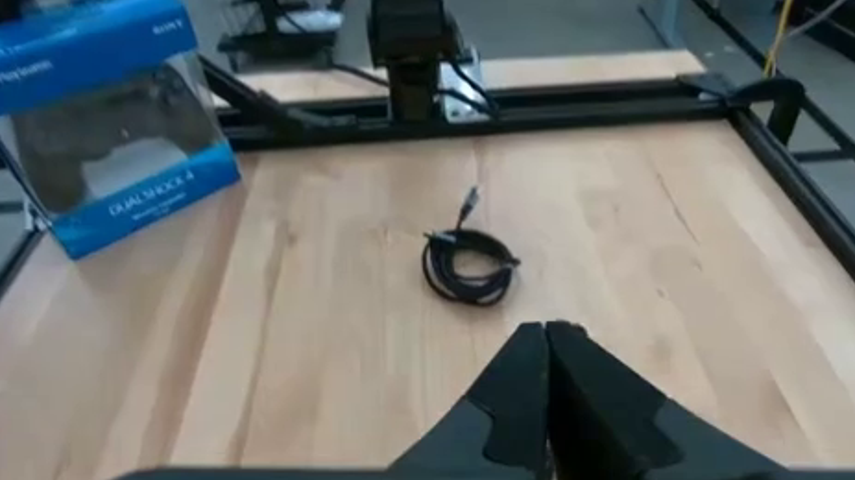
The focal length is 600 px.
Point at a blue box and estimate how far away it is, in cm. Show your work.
Pixel: (80, 82)
Edge pixels: (49, 12), (152, 221)
Span in pixels = sqrt((152 - 49)^2 + (221 - 12)^2) = 233 px
Real span ≈ 18.7 cm
Depth = focal length * real span / span in pixels = 600 * 18.7 / 233 = 48.2 cm
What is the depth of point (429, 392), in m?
0.421
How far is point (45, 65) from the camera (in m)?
0.437
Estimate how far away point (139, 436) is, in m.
0.397
